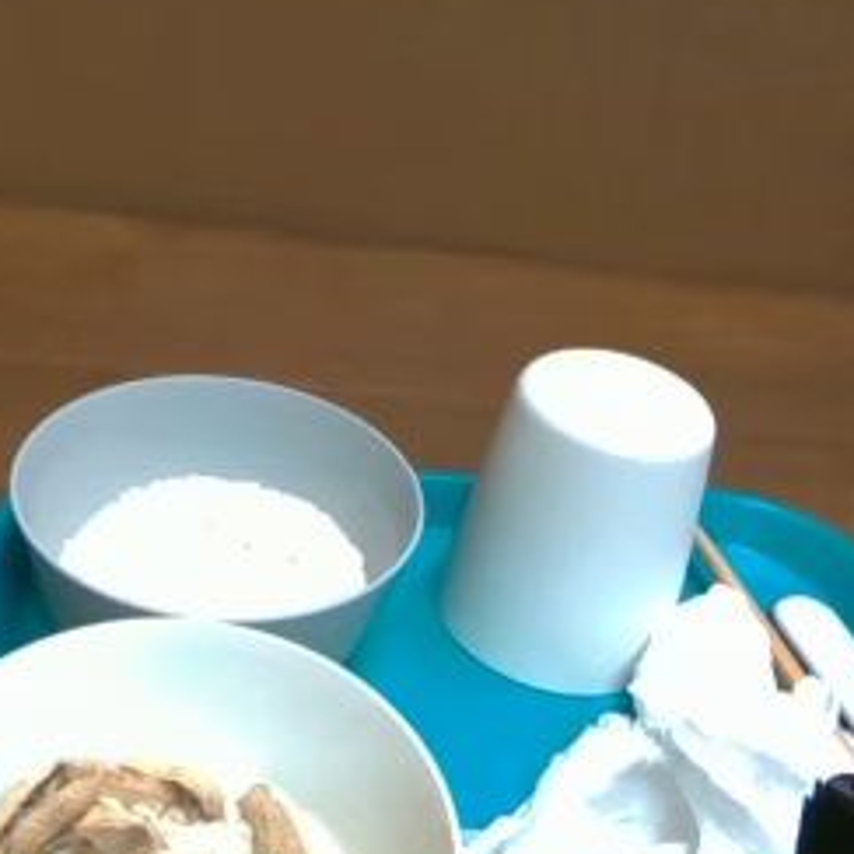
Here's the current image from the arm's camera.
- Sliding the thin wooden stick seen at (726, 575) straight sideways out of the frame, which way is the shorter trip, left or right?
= right
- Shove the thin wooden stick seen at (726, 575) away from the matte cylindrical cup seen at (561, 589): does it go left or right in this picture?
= right
